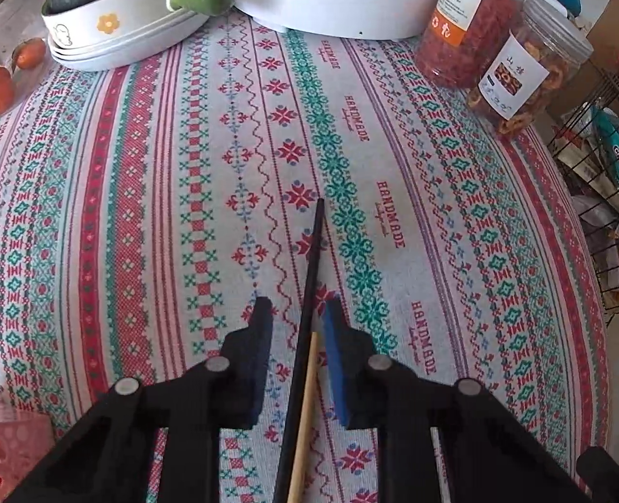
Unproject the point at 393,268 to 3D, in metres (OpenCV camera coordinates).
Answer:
(0.045, 0.009, 0.154)

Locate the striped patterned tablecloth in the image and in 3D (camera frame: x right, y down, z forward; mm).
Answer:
(125, 198), at (-105, -29, 146)

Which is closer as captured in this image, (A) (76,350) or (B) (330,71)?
(A) (76,350)

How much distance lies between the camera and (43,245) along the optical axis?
0.422ft

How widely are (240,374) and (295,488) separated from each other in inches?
3.45

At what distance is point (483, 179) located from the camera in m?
0.18

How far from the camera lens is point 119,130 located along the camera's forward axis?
0.16 meters

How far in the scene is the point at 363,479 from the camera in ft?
0.38

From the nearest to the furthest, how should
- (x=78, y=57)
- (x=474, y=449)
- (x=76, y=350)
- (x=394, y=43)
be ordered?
(x=474, y=449)
(x=76, y=350)
(x=78, y=57)
(x=394, y=43)

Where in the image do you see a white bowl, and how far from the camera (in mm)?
(125, 5), 118 mm

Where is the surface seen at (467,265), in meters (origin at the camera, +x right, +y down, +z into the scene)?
(0.093, 0.010, 0.159)

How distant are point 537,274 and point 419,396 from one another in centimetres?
16.4

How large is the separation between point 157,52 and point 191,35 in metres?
0.04

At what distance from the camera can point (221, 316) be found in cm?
13.6

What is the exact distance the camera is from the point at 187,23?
0.539ft

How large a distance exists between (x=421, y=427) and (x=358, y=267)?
101 millimetres

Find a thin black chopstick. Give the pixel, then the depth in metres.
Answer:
(310,286), 0.143 metres

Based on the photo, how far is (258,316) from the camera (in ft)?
0.34

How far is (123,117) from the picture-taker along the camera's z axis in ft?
0.53

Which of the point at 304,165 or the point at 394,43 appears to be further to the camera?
the point at 394,43

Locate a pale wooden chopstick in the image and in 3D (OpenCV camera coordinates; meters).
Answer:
(301, 432), at (-0.003, 0.085, 0.121)
